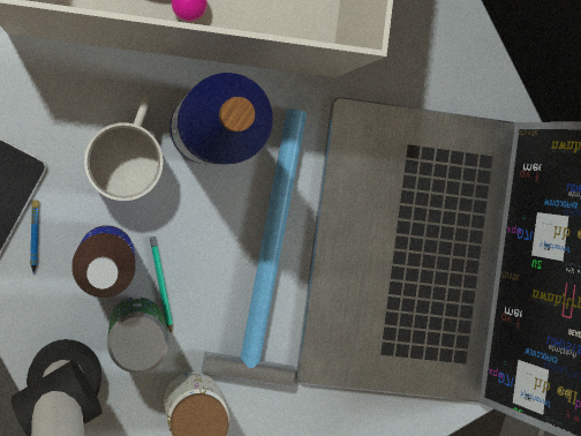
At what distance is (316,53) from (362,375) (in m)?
0.421

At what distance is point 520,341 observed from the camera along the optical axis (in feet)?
3.599

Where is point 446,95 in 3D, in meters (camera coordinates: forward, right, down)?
(1.132, 0.197, -0.155)

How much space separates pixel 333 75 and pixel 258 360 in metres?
0.357

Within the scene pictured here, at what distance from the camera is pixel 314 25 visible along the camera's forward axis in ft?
3.585

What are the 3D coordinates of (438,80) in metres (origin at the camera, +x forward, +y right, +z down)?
(1.129, 0.186, -0.174)

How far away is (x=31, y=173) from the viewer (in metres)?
1.035

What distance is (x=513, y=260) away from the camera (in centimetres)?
111.9

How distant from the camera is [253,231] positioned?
1097 mm

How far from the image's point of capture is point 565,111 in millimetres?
1264

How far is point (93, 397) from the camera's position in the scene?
3.093 ft

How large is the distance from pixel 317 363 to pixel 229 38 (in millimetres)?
434

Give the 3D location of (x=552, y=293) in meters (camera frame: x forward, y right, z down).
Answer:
(1.059, 0.303, 0.087)

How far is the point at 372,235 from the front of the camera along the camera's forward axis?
3.651 ft

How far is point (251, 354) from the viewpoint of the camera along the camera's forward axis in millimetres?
1080
